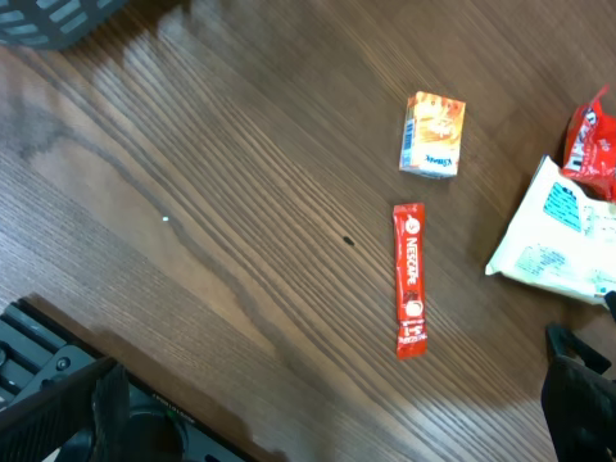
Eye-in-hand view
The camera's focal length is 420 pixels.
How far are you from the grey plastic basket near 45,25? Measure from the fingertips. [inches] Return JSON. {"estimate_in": 12.2}
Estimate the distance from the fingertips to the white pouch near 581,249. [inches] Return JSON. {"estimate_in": 17.2}
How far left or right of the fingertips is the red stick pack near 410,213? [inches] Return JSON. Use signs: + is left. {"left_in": -2.9}
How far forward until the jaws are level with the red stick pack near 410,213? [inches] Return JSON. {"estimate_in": 12.2}
